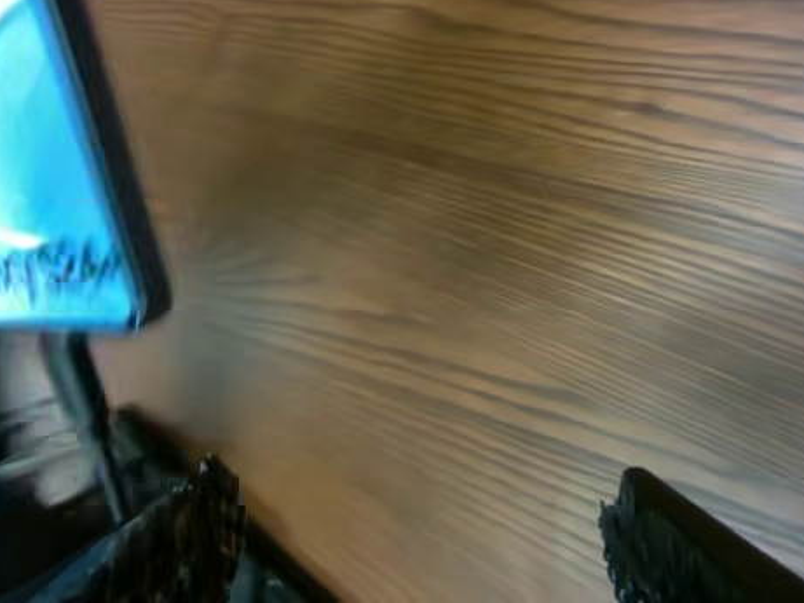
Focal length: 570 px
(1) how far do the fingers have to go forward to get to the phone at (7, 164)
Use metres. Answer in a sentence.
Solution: The fingertips would draw even with the phone at (7, 164) after a forward move of 0.026 m.
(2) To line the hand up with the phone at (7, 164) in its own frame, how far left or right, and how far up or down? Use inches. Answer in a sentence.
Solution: In the gripper frame, pointing the fingers straight at the phone at (7, 164) calls for a shift of 2.9 in to the left and 2.0 in up.
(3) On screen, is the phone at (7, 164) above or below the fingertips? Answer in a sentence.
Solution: The phone at (7, 164) appears above the fingertips in the picture.
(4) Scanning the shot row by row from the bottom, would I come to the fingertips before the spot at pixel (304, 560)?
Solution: No.
